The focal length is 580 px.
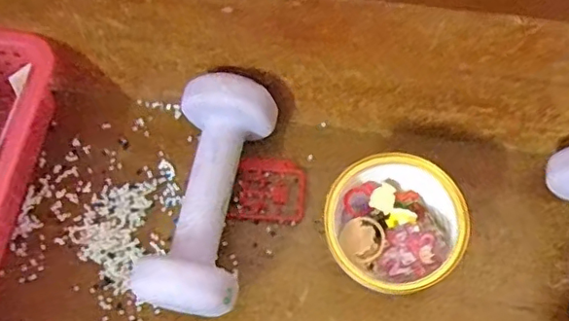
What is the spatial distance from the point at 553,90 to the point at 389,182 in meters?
0.136

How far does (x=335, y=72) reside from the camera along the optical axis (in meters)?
0.442

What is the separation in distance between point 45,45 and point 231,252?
8.71 inches

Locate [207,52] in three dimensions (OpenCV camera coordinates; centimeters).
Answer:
(-6.0, -8.5, 45.5)

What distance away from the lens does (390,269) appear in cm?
42.8

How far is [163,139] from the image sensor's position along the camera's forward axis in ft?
1.646

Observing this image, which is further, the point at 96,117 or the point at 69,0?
the point at 96,117

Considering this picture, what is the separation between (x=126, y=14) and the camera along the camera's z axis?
17.02 inches

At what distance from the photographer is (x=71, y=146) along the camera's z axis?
0.502 meters

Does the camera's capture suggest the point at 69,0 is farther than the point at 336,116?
No

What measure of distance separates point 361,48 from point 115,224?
0.797ft

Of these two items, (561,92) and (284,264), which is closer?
(561,92)

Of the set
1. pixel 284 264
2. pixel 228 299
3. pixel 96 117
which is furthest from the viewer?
pixel 96 117

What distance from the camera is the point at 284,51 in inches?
17.13

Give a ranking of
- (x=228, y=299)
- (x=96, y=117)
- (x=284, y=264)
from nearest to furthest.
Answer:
(x=228, y=299), (x=284, y=264), (x=96, y=117)

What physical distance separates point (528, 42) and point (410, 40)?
0.251 ft

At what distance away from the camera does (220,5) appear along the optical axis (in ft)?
1.336

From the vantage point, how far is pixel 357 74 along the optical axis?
1.440 ft

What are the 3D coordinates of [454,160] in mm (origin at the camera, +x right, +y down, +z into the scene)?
(141, 0, 478)

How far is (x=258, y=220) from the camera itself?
471 millimetres

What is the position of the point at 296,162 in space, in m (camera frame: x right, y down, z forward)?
(0.010, 0.002, 0.488)

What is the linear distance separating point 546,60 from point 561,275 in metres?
0.167

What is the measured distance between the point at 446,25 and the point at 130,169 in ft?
0.918
